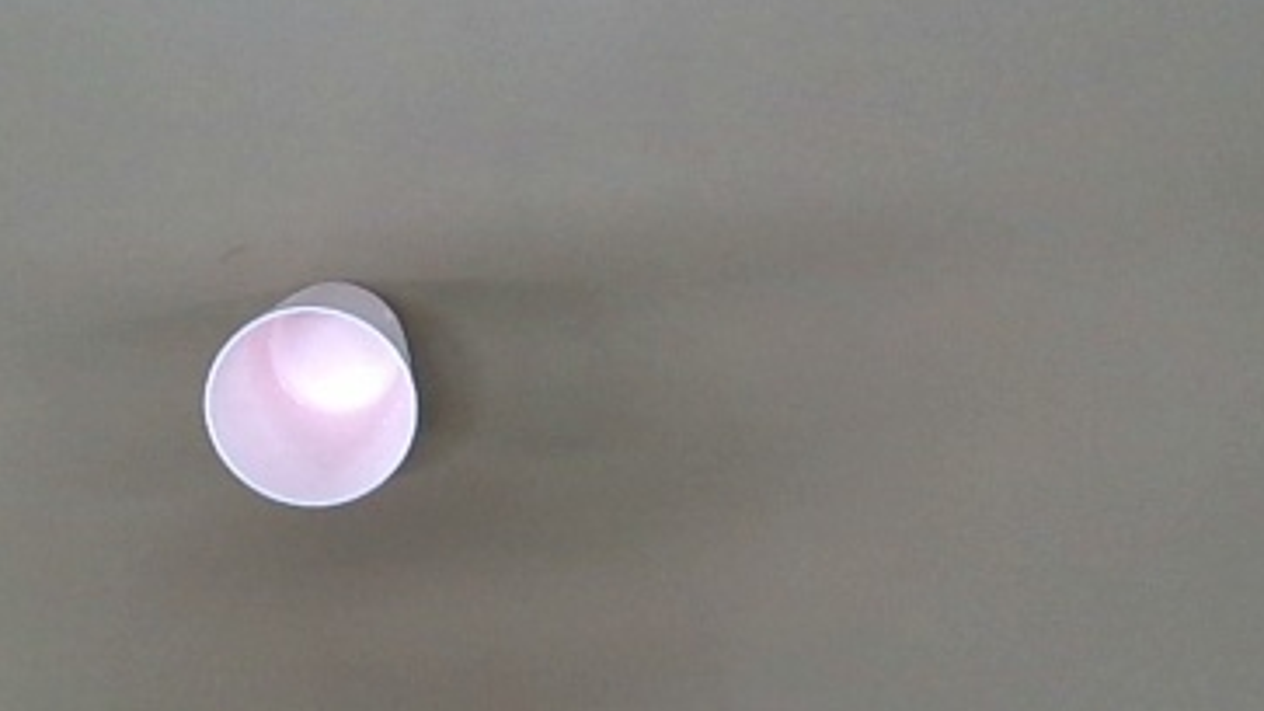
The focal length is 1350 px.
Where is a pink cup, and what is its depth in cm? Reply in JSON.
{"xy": [308, 399], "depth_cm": 55.2}
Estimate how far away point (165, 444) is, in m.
0.576
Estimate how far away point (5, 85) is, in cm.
52.6
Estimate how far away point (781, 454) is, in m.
0.592
